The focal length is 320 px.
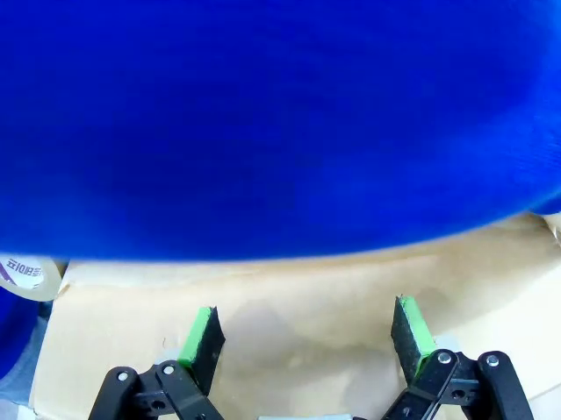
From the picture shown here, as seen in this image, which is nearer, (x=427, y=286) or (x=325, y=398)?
(x=325, y=398)

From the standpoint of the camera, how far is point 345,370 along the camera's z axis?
223 mm

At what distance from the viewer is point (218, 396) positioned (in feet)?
0.72

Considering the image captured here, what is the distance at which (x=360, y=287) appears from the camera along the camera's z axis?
272 mm

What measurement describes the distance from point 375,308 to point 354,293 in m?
0.02

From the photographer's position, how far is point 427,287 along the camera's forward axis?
0.26 metres

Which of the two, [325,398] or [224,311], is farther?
[224,311]

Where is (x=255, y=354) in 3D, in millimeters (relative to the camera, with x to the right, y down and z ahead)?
(-20, 118, 241)

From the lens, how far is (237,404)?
0.700 feet

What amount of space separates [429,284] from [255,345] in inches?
6.44

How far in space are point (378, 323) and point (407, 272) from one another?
6.0 cm

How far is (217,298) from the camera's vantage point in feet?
0.92

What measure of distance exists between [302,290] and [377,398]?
0.12 metres

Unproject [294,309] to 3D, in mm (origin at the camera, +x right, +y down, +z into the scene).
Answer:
(12, 86, 266)

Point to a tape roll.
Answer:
(26,275)

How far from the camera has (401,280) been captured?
0.27 metres

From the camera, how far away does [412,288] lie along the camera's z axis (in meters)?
0.26
